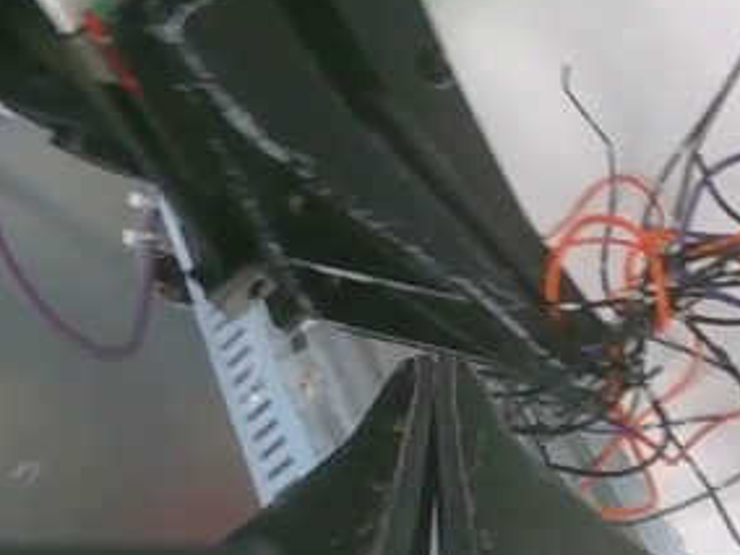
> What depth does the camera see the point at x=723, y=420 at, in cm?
35.6 cm, roughly.
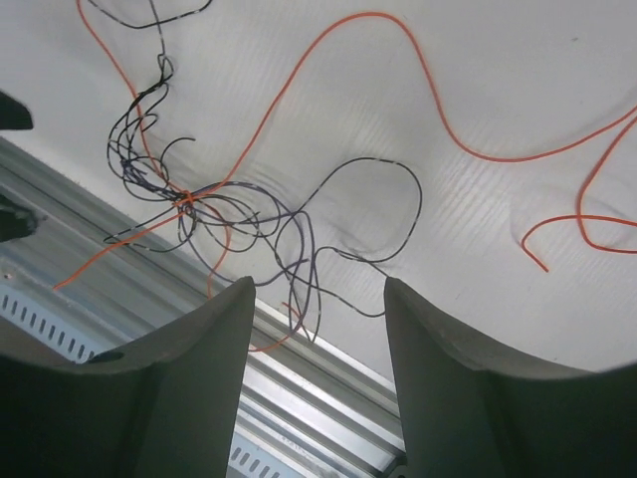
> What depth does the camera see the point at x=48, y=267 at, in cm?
34.7 cm, roughly.
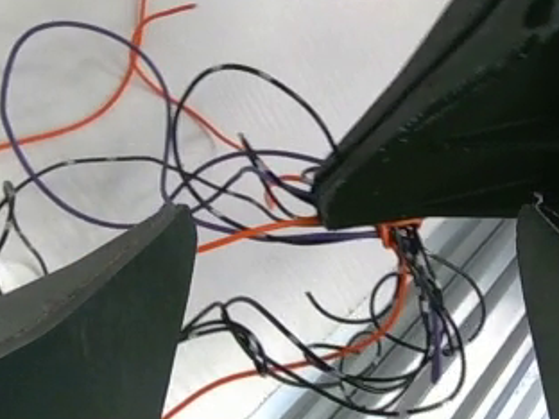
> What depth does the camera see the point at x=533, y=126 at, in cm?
17.2 cm, roughly.
